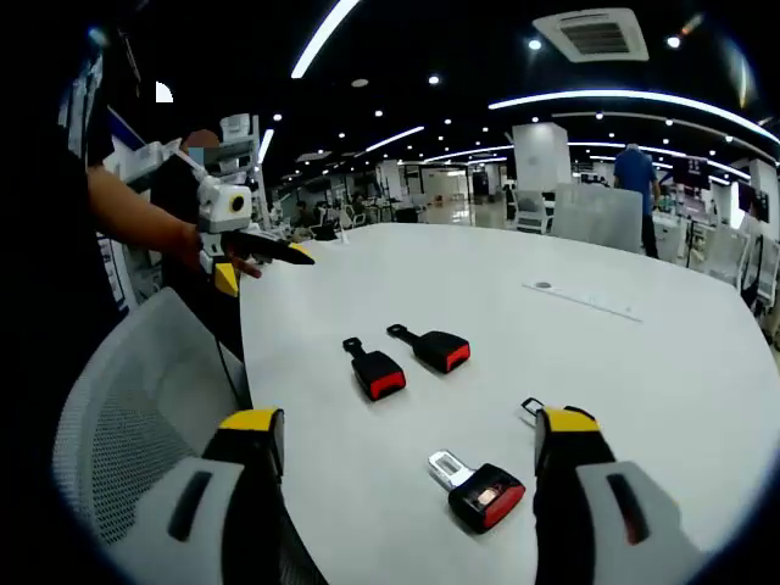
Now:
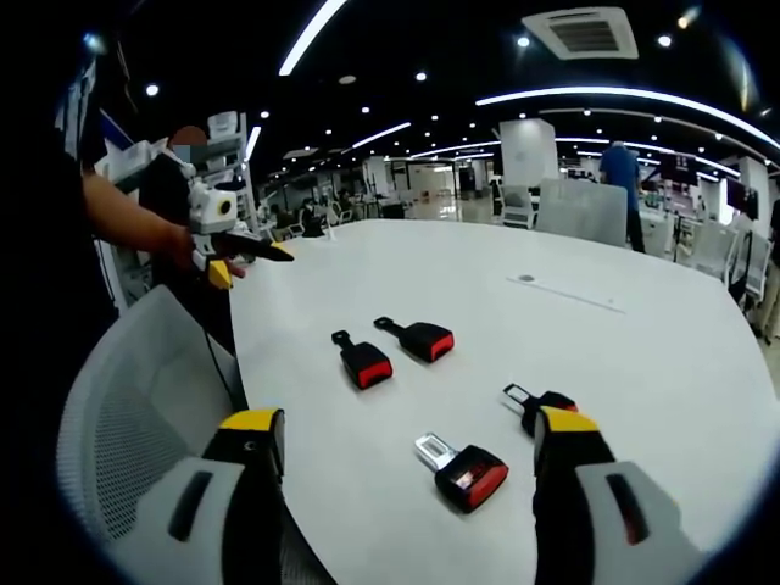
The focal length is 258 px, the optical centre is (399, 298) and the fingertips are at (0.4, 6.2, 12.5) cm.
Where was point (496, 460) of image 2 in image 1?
[513, 479]
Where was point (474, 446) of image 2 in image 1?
[491, 465]
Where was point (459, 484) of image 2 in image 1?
[475, 505]
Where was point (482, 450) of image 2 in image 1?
[498, 469]
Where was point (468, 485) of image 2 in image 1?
[484, 507]
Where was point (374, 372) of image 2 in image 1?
[387, 383]
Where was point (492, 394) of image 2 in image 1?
[510, 408]
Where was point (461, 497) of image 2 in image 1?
[475, 519]
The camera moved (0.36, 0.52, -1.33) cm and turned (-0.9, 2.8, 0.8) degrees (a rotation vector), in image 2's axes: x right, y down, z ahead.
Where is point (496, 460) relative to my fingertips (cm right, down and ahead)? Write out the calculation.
Same point in image 1: (513, 479)
Lens distortion: too large to triangulate
Estimated depth ≈ 16.9 cm
Right of the camera ≈ 7.9 cm
Down from the camera ≈ 13.2 cm
From the fingertips = (right, down, depth) - fingertips = (7.9, 13.2, 16.9) - (0.4, 6.2, 12.5) = (7.5, 7.0, 4.4) cm
Would closing now pinch that exact spot? no
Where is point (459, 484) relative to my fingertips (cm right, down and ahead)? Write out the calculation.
Same point in image 1: (475, 505)
Lens distortion: too large to triangulate
Estimated depth ≈ 15.5 cm
Right of the camera ≈ 4.6 cm
Down from the camera ≈ 14.2 cm
From the fingertips = (right, down, depth) - fingertips = (4.6, 14.2, 15.5) - (0.4, 6.2, 12.5) = (4.2, 8.0, 3.0) cm
Would closing now pinch that exact spot? no
